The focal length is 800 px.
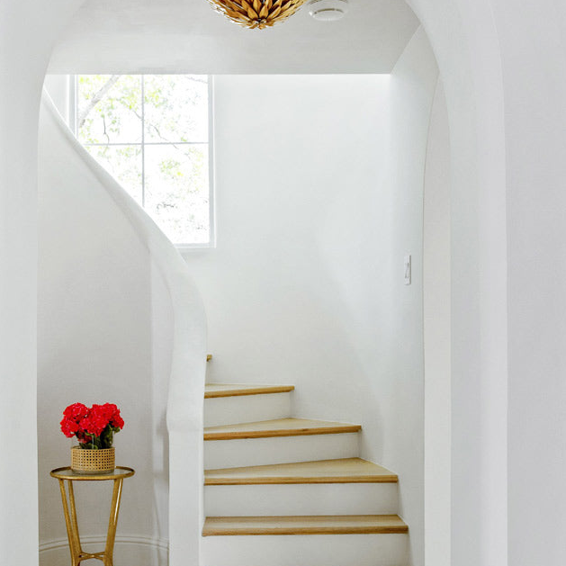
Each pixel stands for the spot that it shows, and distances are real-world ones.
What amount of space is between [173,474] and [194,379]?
455 mm

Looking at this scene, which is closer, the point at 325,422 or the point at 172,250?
the point at 172,250

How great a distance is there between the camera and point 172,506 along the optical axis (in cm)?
348

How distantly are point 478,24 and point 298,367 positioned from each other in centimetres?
356

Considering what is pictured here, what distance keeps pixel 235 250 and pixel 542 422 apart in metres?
3.77

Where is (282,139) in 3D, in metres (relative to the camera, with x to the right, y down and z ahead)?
(-0.01, -0.93, 5.29)

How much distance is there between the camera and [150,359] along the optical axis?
424 centimetres

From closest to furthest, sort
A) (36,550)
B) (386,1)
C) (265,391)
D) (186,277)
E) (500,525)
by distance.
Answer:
1. (500,525)
2. (36,550)
3. (386,1)
4. (186,277)
5. (265,391)

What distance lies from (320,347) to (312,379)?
21cm

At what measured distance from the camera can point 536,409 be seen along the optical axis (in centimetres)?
162

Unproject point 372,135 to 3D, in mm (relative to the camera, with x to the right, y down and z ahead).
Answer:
(529, -881, 4949)

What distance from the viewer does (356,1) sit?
10.6ft

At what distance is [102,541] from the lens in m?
4.16

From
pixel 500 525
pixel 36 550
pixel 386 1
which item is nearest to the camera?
pixel 500 525

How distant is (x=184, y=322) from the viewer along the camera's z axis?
154 inches

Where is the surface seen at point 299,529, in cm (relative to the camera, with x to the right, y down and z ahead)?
(8, 113, 364)

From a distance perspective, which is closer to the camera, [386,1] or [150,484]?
[386,1]

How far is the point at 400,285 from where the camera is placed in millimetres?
4082

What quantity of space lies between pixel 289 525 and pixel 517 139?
2.53 m

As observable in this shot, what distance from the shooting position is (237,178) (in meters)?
5.32

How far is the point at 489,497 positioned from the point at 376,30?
7.89 ft

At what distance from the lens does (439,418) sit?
3470 millimetres

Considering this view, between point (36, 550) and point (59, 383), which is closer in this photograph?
point (36, 550)
